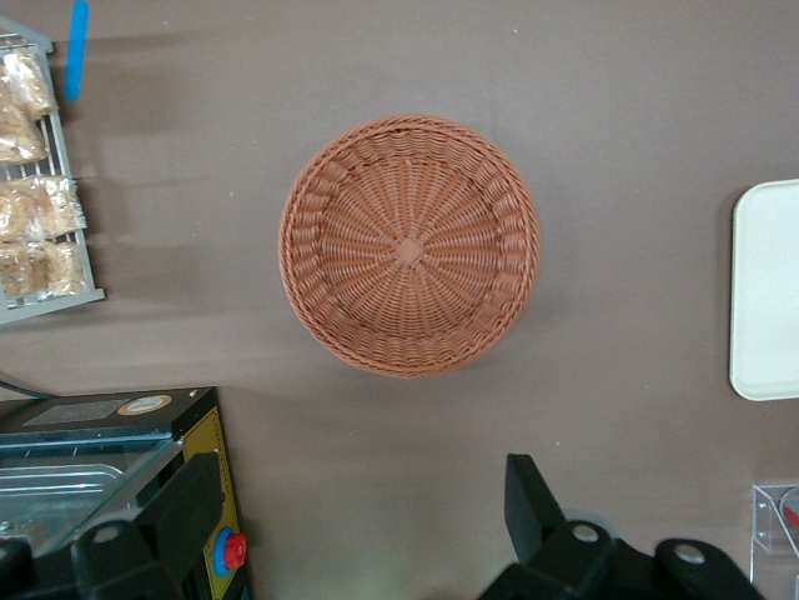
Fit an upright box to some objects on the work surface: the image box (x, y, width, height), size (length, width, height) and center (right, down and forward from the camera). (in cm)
- round wicker basket: [280, 115, 261, 263]; [28.2, 28.0, 5.8]; [1.2, -5.9, 56.9] cm

